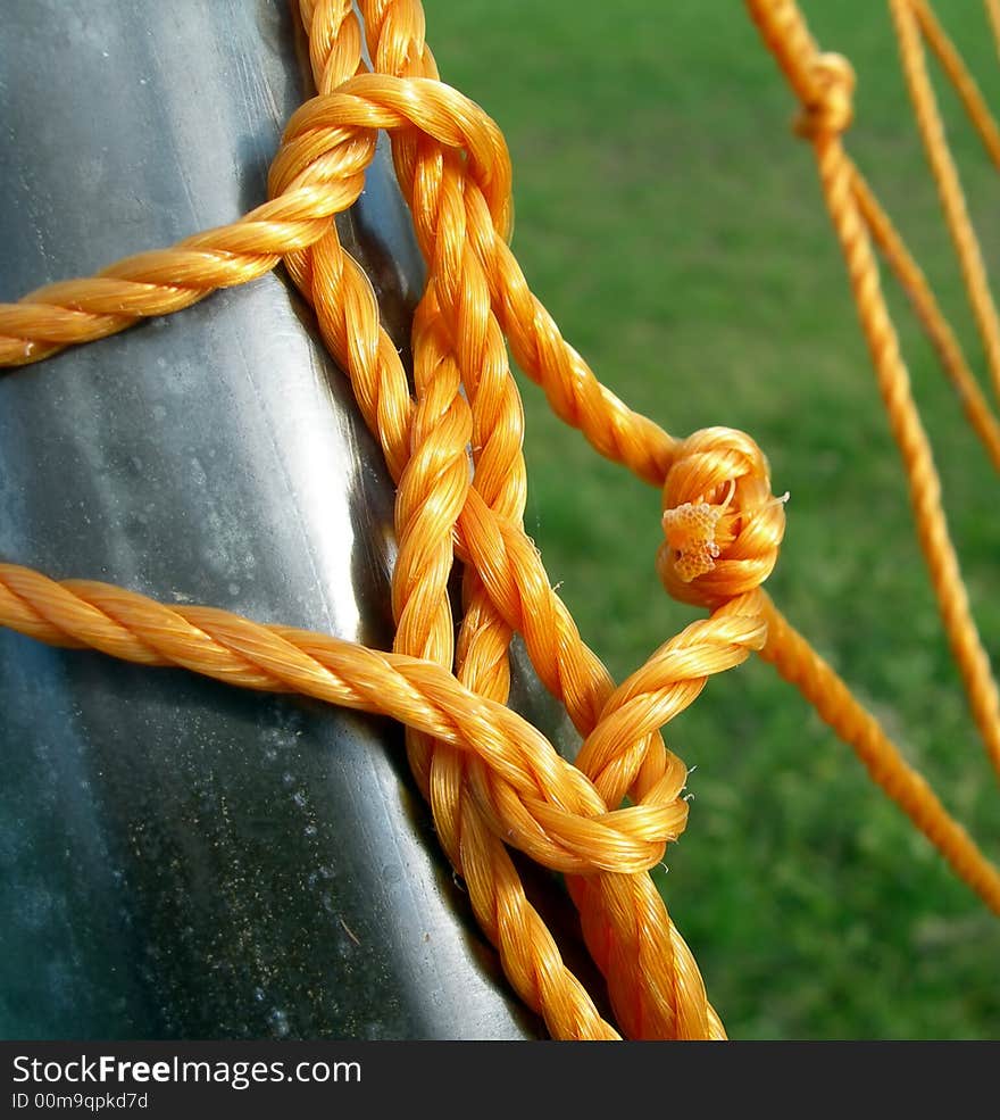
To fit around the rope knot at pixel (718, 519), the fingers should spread 1.2 cm.
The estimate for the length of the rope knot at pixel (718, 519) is 1.7 cm.
